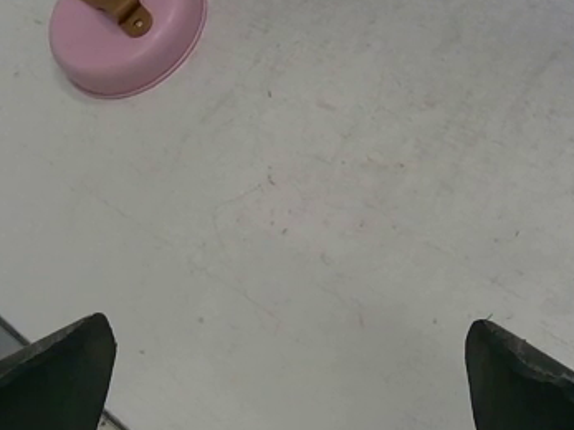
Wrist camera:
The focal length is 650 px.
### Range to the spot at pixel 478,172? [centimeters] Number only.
33.1

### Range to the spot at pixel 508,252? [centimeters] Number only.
31.0

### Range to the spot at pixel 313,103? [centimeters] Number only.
38.2

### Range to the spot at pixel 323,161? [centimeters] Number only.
36.5

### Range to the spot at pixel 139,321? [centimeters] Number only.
36.6

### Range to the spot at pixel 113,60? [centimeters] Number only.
42.1

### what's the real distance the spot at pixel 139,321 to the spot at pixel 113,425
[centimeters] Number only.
5.8

